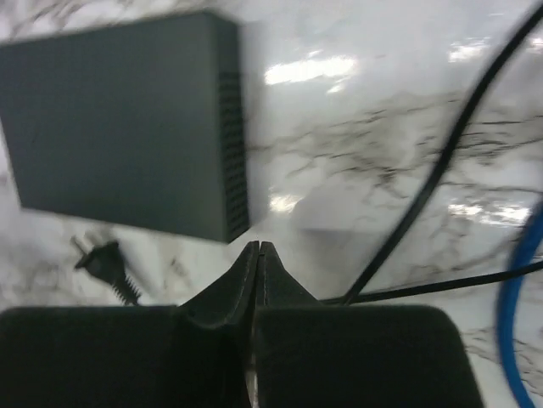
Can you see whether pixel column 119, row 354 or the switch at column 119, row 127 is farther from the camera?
Of the two, pixel column 119, row 354 and the switch at column 119, row 127, the farther is the switch at column 119, row 127.
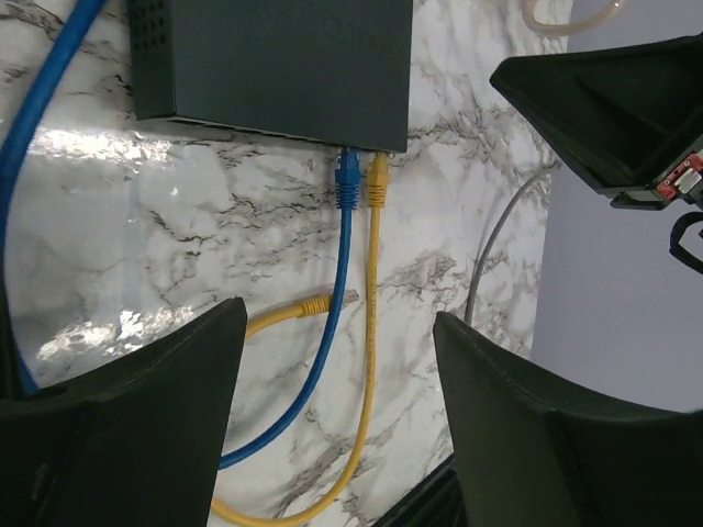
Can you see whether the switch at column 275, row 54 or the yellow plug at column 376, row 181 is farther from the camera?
Of the two, the switch at column 275, row 54 and the yellow plug at column 376, row 181, the farther is the yellow plug.
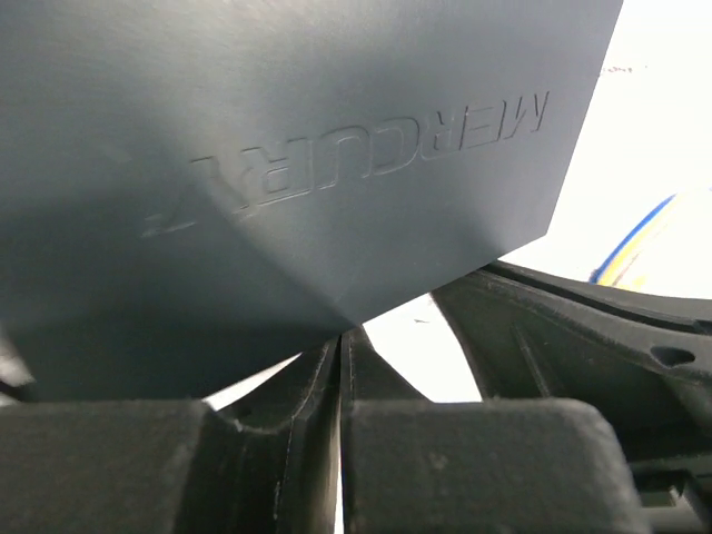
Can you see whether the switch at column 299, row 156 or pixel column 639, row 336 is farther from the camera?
Of the two, the switch at column 299, row 156 and pixel column 639, row 336, the farther is pixel column 639, row 336.
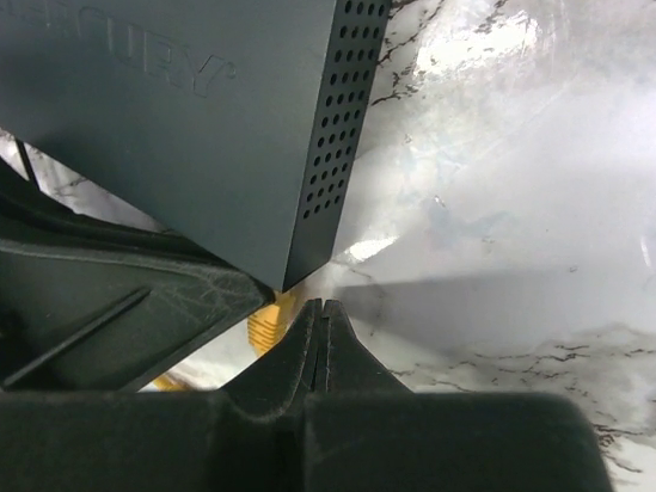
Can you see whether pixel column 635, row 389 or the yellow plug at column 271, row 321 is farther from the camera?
Of the two, pixel column 635, row 389 and the yellow plug at column 271, row 321, the farther is the yellow plug at column 271, row 321.
